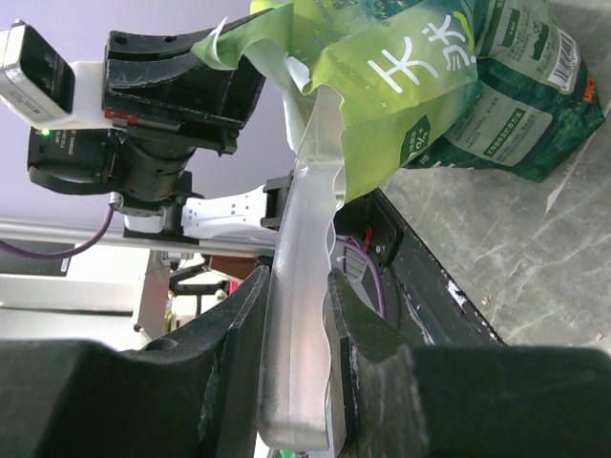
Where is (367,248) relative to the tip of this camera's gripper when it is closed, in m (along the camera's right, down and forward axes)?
(0.082, 0.012, 0.379)

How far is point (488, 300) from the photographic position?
0.317 m

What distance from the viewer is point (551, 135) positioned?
244 millimetres

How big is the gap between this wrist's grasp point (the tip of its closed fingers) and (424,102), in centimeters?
11.0

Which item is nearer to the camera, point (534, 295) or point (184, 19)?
point (534, 295)

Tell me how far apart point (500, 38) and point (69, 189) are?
33.9cm

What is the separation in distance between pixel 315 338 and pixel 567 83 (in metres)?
0.230

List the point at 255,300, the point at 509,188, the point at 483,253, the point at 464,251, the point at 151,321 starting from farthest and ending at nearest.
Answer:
the point at 151,321
the point at 464,251
the point at 483,253
the point at 509,188
the point at 255,300

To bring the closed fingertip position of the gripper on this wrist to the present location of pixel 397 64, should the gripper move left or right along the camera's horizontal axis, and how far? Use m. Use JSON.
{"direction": "right", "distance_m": 0.049}

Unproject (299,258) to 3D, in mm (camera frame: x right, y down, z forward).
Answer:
(-5, 12, 144)

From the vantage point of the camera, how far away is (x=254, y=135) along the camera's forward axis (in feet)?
2.483

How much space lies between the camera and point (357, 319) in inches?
3.56

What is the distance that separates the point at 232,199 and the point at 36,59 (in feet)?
1.107

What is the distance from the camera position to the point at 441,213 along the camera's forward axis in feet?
1.290

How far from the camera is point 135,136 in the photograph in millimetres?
269

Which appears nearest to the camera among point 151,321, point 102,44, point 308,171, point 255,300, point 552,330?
point 255,300

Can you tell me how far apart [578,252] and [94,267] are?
11.644 ft

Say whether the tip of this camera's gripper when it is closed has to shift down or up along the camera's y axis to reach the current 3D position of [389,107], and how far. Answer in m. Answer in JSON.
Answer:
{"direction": "up", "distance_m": 0.077}

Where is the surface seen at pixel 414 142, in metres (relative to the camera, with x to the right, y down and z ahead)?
(0.055, -0.045, 0.202)

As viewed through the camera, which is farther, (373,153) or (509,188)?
(509,188)

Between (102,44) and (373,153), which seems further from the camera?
(102,44)

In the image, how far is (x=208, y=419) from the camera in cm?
6.2

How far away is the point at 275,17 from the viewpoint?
0.212m

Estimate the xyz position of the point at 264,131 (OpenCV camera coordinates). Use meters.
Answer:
(-0.096, -0.193, 0.756)

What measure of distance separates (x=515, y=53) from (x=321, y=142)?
144mm

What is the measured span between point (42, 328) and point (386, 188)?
3529mm

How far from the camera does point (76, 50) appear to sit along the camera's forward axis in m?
0.612
